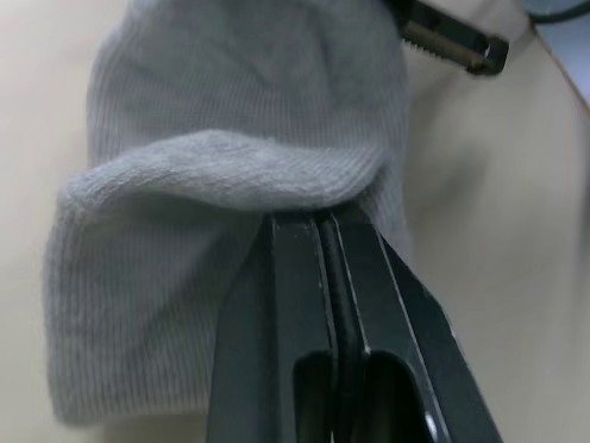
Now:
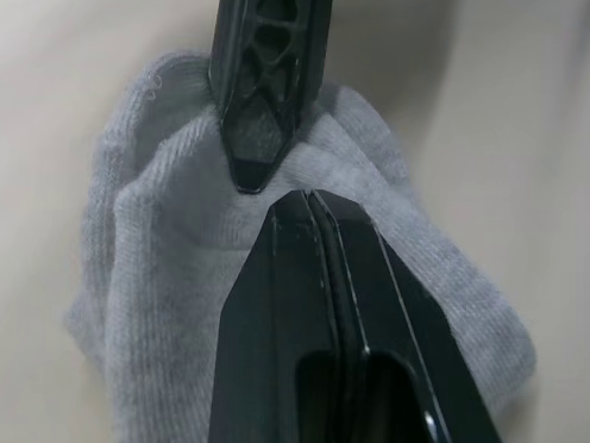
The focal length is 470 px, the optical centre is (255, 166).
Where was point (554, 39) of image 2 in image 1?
hidden
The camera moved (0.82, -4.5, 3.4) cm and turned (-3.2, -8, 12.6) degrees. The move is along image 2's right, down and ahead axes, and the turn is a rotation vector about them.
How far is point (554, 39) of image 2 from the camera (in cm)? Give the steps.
Same point in image 1: hidden, so can't triangulate
Depth ~ 15.9 cm
